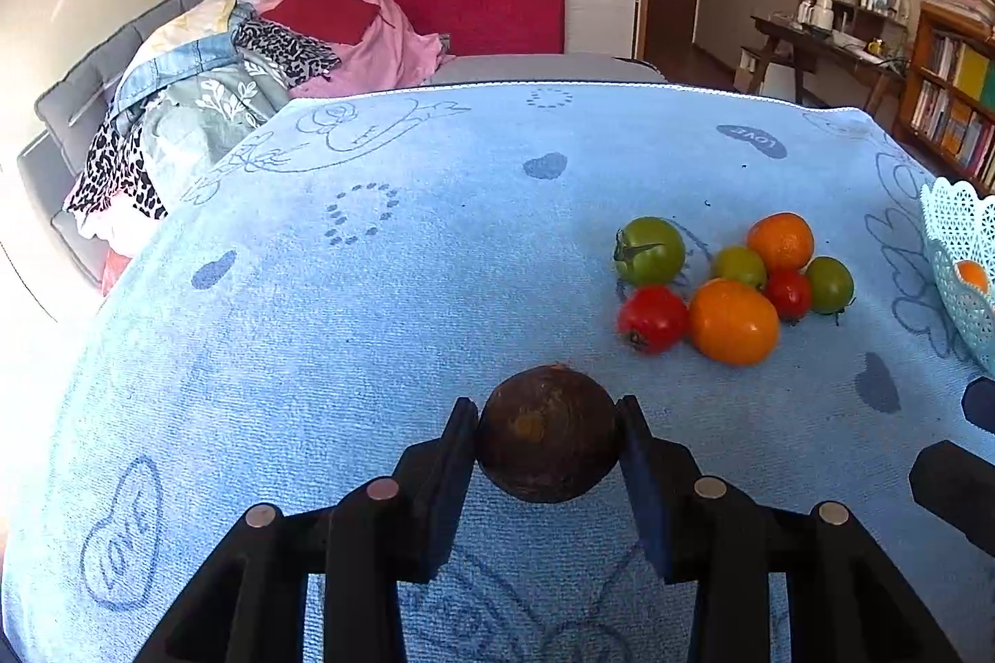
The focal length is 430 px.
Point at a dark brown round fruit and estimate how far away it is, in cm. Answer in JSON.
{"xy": [548, 443], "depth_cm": 10.6}
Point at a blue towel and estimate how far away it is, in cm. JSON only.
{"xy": [345, 328], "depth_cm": 18.0}
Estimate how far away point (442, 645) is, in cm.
9.4
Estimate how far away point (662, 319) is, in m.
0.166
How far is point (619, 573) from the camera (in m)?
0.115
